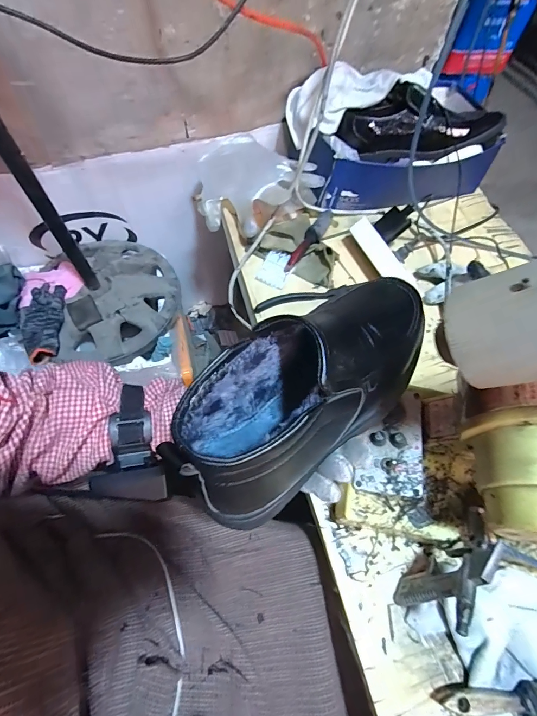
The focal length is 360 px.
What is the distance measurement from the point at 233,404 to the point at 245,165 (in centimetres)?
51.5

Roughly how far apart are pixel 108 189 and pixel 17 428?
571mm

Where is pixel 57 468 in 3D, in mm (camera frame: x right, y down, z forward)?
(-182, 96, 313)

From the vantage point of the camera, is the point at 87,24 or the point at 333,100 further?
the point at 333,100

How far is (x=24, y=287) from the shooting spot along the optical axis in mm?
682

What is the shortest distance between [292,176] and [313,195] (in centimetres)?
6.8

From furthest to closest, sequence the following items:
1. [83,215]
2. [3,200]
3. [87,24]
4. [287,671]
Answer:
[83,215] > [3,200] > [87,24] > [287,671]

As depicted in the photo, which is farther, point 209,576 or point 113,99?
point 113,99

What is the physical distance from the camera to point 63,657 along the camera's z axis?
0.224 m

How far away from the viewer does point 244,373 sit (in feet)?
0.858

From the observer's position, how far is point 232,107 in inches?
24.92

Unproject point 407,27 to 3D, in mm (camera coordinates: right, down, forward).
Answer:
(235, -560, 615)

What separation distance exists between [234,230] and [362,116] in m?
0.270

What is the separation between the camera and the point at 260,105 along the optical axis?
646 mm

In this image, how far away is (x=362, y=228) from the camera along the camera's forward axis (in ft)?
1.887

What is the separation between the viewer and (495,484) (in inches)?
11.06

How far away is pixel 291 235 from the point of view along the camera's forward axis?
58.5 centimetres

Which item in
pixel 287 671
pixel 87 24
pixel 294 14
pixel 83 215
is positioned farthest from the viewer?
pixel 83 215

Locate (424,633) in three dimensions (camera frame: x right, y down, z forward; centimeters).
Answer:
(15.7, 27.8, 36.5)

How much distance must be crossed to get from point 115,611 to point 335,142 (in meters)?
0.686

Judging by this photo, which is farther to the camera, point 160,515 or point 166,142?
point 166,142

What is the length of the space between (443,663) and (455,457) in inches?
7.84

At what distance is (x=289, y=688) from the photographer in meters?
0.386
